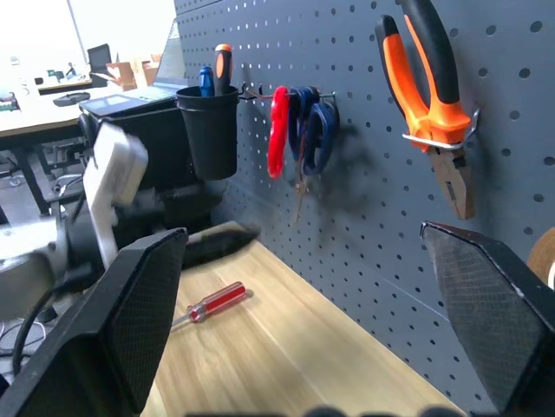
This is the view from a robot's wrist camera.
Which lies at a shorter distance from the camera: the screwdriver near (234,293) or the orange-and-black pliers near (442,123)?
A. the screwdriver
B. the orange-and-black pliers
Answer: B
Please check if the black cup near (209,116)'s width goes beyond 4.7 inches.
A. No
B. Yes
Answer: A
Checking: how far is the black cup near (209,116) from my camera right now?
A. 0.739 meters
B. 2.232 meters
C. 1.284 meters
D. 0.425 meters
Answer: D
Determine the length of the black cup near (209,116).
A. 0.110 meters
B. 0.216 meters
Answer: A
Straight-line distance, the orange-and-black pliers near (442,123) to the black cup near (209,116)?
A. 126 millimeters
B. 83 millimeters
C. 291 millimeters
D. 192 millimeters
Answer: C
